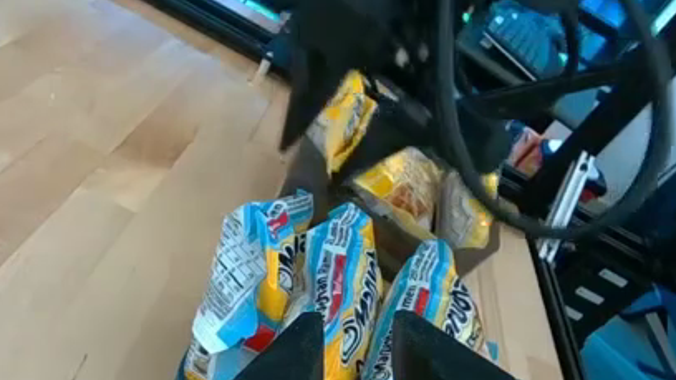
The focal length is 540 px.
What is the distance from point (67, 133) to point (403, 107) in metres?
0.284

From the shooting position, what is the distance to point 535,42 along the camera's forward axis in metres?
1.190

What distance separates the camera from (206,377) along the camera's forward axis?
0.237 meters

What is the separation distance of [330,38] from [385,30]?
32 millimetres

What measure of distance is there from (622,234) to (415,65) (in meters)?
0.663

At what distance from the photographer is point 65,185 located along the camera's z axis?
39.0 centimetres

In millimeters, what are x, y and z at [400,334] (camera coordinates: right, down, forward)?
(11, 26, 94)

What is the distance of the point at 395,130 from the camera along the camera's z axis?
1.059 feet

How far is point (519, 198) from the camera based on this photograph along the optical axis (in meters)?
0.796

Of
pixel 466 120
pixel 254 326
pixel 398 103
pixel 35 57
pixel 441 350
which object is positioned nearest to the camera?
pixel 441 350

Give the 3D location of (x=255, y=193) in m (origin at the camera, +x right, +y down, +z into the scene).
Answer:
(-0.077, 0.004, 0.500)

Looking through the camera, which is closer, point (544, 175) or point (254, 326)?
point (254, 326)

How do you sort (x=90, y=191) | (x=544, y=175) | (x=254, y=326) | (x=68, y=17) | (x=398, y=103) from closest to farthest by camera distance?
1. (x=254, y=326)
2. (x=398, y=103)
3. (x=90, y=191)
4. (x=68, y=17)
5. (x=544, y=175)

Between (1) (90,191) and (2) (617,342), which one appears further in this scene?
(2) (617,342)

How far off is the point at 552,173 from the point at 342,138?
1.679 ft

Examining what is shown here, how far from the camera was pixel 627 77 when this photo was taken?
688 mm

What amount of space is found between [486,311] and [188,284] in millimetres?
312

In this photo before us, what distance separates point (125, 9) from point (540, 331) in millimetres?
602

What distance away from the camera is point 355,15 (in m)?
0.263

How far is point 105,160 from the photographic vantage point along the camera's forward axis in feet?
1.417

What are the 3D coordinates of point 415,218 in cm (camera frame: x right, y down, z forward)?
(6.9, 2.6, 49.3)

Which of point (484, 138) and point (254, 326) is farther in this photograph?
point (484, 138)

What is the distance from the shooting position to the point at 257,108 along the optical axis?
0.623m
